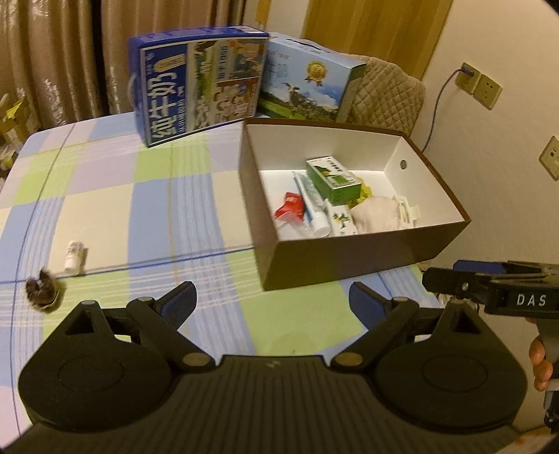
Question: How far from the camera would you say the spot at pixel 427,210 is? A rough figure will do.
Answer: Roughly 45 cm.

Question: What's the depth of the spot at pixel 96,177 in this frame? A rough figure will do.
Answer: Roughly 41 cm.

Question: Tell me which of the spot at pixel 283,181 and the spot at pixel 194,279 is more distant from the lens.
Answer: The spot at pixel 283,181.

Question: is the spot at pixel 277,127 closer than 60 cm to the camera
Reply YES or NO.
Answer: YES.

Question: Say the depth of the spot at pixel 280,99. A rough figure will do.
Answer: Roughly 59 cm.

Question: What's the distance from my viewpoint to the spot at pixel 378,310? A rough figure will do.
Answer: Roughly 10 cm.

